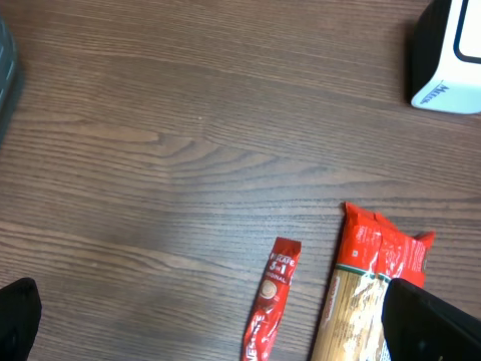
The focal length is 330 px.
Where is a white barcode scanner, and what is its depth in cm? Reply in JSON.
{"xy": [469, 64], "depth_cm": 32.1}
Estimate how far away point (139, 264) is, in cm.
32.4
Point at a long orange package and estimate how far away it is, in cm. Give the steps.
Location: (260, 336)
Endpoints: (257, 297), (285, 305)
Size in the image = √((285 − 257)² + (305 − 297)²) = 29 px
Real size ≈ 2.7 cm
Distance from the camera = focal length × real size / size in the image = 330 × 2.7 / 29 = 30.7 cm
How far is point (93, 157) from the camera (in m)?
0.344
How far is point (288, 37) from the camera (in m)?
0.390
